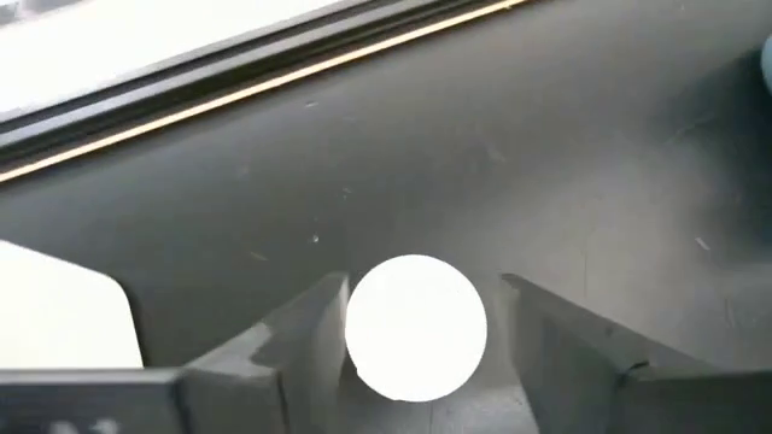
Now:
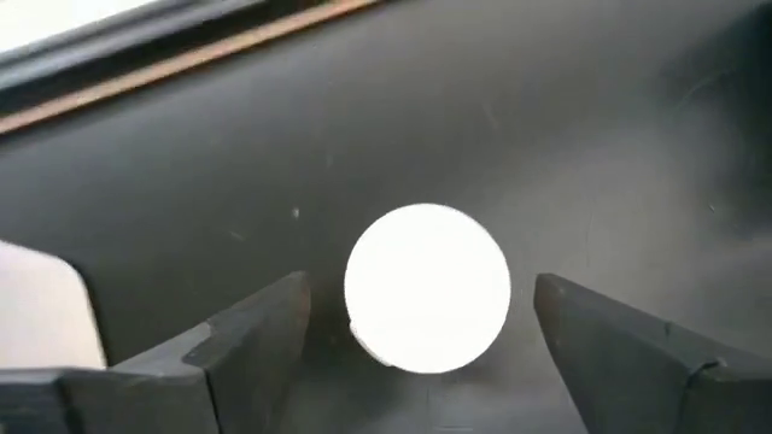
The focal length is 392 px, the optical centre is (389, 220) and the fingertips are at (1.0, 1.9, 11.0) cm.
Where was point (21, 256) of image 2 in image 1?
[75, 271]
